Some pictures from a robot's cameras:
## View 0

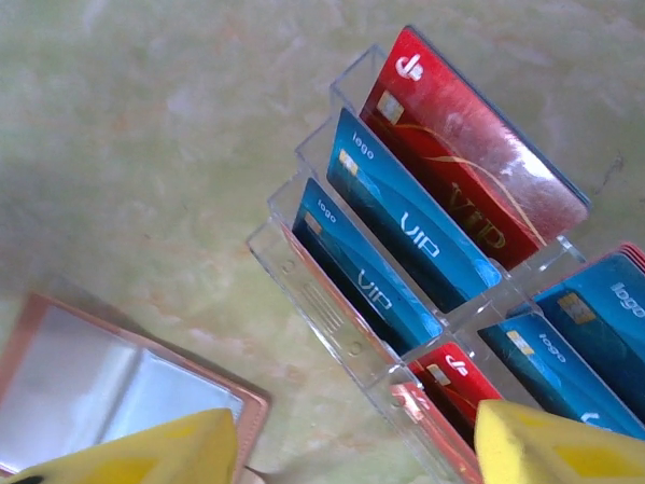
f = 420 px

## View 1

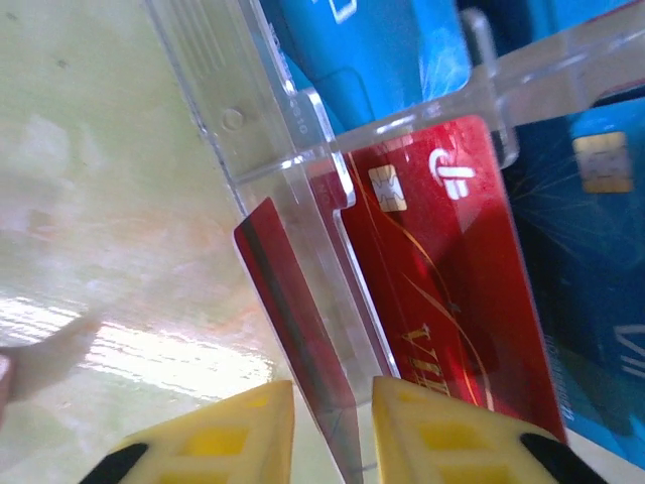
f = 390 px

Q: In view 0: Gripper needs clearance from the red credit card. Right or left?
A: left
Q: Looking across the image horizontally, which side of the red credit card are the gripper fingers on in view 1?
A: left
